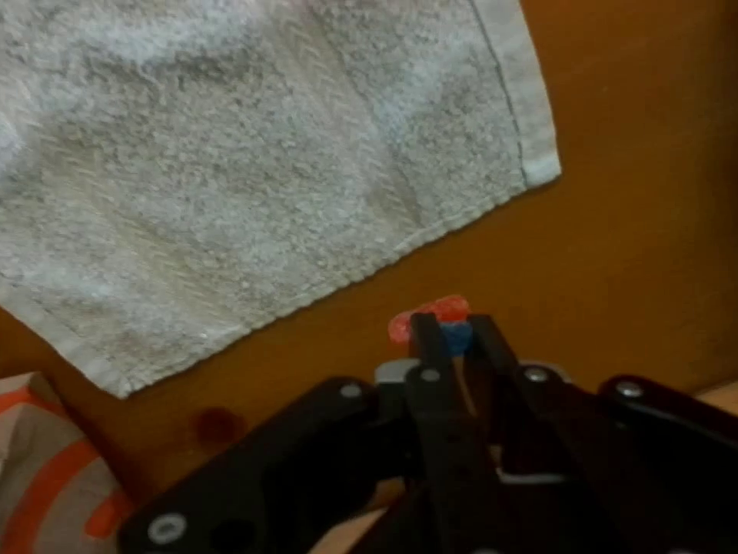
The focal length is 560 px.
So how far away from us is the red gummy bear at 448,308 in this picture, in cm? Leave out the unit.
18.2
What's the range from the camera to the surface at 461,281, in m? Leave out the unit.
0.252
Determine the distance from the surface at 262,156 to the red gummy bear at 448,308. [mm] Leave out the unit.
90
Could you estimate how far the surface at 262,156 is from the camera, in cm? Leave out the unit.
21.1
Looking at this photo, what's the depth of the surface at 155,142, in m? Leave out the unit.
0.204
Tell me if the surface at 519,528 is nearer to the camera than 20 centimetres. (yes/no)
Yes.
